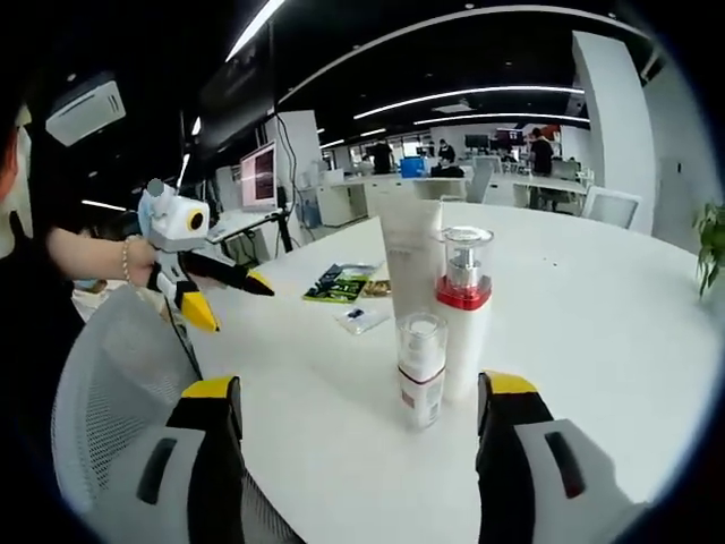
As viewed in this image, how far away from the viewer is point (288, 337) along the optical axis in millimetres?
354

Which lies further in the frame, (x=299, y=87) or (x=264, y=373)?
(x=299, y=87)

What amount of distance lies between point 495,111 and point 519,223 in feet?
17.296

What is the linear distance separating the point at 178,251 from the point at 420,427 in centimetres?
33.5

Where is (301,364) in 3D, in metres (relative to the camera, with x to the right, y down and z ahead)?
(-0.076, 0.121, 0.295)

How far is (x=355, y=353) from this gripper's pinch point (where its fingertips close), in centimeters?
18.3

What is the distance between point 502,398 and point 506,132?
5494mm

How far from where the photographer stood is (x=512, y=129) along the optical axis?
3520 mm

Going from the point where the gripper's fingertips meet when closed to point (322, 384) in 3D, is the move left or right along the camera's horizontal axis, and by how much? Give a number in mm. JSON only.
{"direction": "left", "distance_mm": 55}

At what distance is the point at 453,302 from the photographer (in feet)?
0.518

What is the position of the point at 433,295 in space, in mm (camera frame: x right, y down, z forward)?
(57, 17, 179)

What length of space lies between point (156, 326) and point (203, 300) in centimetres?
22.0

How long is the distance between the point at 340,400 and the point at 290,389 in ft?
0.217

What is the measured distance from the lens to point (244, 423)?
0.210 m

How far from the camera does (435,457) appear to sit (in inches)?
6.09

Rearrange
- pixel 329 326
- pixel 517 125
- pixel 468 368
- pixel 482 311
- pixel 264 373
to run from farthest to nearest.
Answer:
1. pixel 517 125
2. pixel 329 326
3. pixel 264 373
4. pixel 468 368
5. pixel 482 311

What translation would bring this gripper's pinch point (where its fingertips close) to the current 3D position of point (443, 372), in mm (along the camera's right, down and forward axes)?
(50, 17, 29)

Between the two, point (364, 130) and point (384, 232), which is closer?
point (384, 232)

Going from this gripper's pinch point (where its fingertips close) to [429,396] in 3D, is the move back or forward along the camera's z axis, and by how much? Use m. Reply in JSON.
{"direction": "forward", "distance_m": 0.029}

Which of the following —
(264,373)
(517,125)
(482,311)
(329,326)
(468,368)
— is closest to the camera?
(482,311)

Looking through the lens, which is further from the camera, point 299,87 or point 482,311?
point 299,87

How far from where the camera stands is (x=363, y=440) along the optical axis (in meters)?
0.185

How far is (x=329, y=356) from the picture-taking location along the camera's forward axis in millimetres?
302

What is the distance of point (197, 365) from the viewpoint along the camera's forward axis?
30.8 cm

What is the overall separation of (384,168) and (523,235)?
4013 mm

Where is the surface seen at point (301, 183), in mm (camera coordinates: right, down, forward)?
(-1056, -1654, 4119)

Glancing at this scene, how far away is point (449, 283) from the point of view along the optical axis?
165 mm
